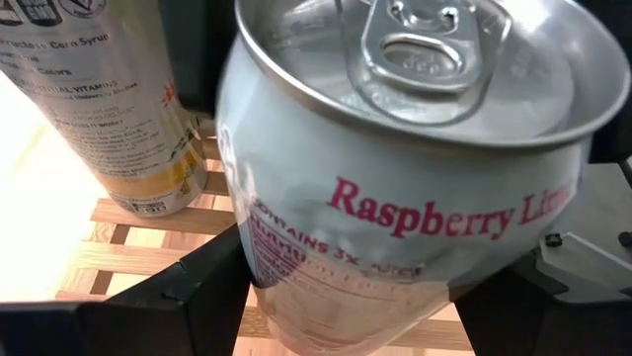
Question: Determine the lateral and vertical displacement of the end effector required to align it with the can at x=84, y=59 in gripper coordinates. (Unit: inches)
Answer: 3.2 inches to the left, 2.2 inches up

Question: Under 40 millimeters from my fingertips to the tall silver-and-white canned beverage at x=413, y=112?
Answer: no

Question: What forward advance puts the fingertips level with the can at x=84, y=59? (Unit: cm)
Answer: ~0.8 centimeters

